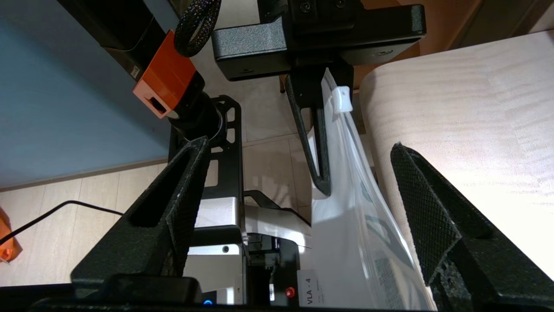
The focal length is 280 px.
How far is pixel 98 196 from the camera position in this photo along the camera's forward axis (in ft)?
4.29

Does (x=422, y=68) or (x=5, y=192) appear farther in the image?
(x=5, y=192)

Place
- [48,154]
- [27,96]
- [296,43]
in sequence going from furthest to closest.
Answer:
[48,154] → [27,96] → [296,43]

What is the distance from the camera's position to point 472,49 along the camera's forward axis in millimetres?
327

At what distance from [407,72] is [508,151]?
13.6 cm

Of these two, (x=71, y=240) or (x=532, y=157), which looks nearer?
(x=532, y=157)

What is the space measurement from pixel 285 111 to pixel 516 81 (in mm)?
1026

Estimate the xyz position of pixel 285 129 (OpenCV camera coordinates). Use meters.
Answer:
(0.033, -0.117, 1.251)

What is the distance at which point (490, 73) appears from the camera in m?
0.31

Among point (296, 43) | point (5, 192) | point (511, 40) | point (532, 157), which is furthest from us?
point (5, 192)

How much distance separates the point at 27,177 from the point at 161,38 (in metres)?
1.45

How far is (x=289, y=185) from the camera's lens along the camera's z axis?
1140 millimetres

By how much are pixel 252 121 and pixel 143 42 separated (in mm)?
969

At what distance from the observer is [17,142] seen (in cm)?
102.2

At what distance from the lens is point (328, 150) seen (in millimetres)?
150

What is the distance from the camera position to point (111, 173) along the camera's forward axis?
4.403 ft

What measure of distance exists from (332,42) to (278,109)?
1.18 meters

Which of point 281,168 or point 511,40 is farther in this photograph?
point 281,168

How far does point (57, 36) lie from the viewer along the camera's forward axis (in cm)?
66.4

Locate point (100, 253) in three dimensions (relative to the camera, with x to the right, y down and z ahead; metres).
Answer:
(-0.042, 0.023, 0.065)

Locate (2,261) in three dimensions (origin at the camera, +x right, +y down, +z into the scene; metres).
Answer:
(-1.300, 0.498, 1.297)

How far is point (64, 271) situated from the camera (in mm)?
1187

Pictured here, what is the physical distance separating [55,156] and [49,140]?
0.16 meters
